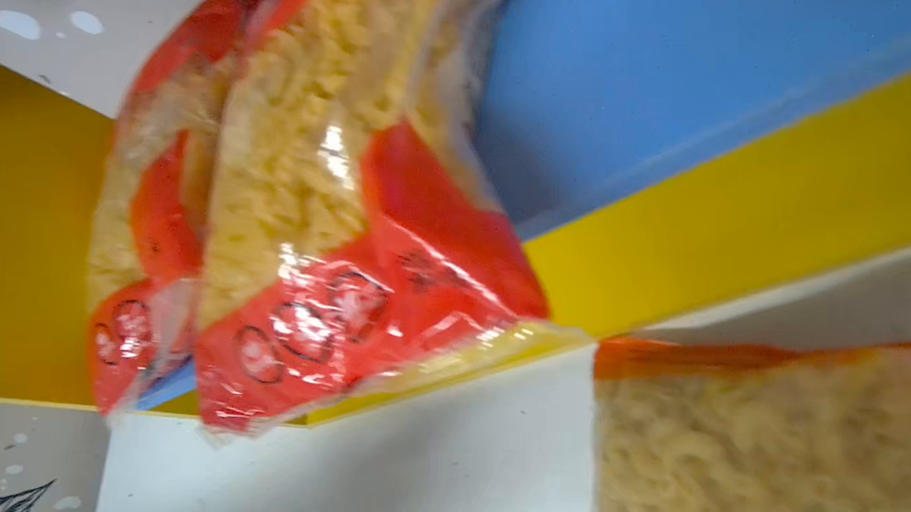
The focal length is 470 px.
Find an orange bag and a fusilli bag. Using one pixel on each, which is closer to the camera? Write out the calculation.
Orange bag: pixel (144, 264), depth ≈ 20.8 cm
Fusilli bag: pixel (814, 468), depth ≈ 15.9 cm
Comparison: 15.9 < 20.8
Closer: fusilli bag
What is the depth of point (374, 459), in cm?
37.2
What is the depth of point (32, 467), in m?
0.638
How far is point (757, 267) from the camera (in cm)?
24.3
